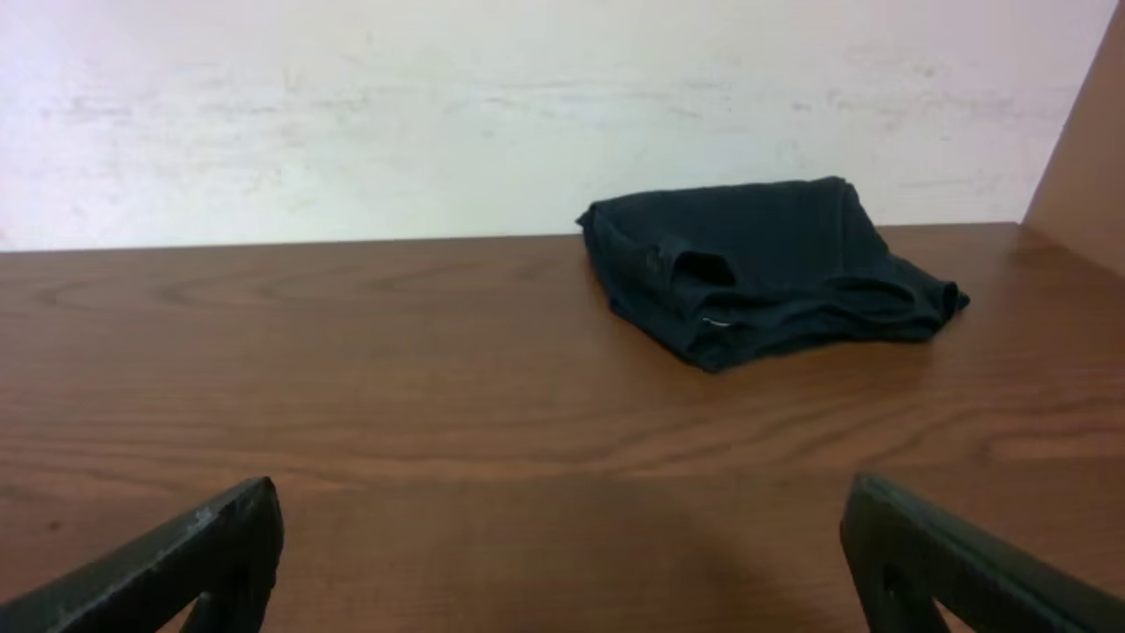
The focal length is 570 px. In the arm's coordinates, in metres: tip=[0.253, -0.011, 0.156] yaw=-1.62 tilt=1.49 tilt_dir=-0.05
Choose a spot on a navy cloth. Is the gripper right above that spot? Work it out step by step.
Navy cloth: pixel (751, 271)
Going straight down, the gripper lands: below the image
Offset right in the image ~ 0.152 m
Offset up in the image ~ 0.359 m
Image right, in the arm's axes = (cos(yaw), sin(yaw)) = (cos(-1.62), sin(-1.62)) = (-0.049, -0.999)
Image up, in the arm's axes = (-sin(yaw), cos(yaw)) = (0.999, -0.049)
Move = offset right * image right + offset up * image up = 0.152 * (-0.049, -0.999) + 0.359 * (0.999, -0.049) = (0.351, -0.169) m
New position = tip + move = (0.253, -0.011) + (0.351, -0.169) = (0.604, -0.180) m
Length of the move = sqrt(0.351**2 + (-0.169)**2) = 0.390 m
Lined up (within 0.02 m)? 0.390 >= 0.02, so no
